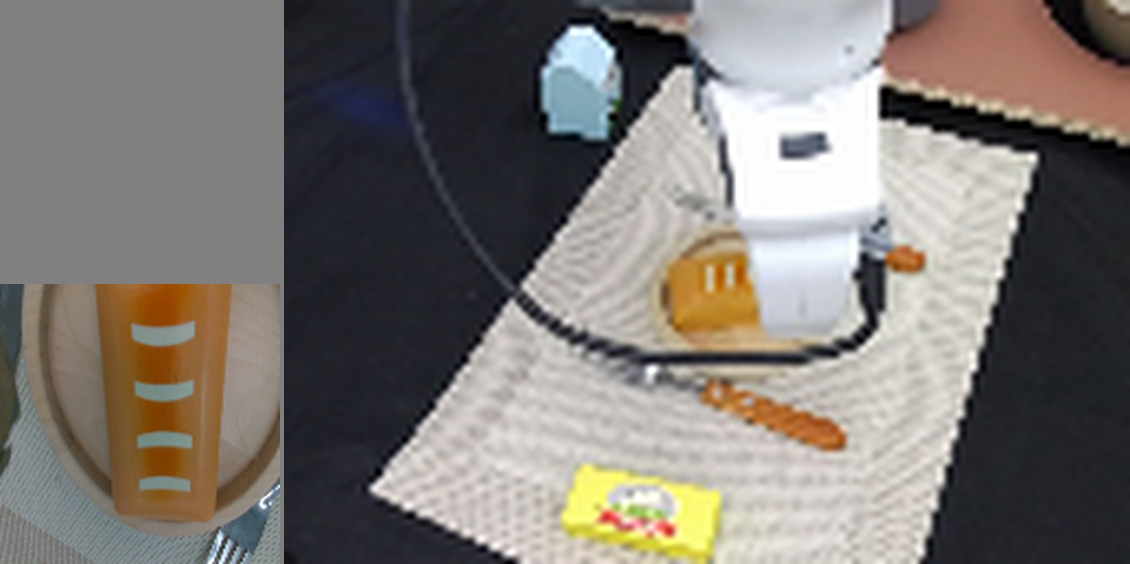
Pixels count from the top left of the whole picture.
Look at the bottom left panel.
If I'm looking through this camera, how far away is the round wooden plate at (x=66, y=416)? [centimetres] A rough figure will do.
~14 centimetres
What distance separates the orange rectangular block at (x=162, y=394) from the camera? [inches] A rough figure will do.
~4 inches
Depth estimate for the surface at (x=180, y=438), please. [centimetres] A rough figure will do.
~11 centimetres
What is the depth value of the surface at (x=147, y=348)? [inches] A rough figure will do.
~4 inches
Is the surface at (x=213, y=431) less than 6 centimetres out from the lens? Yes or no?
no
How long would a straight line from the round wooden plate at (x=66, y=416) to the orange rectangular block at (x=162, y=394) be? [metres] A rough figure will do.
~0.06 metres
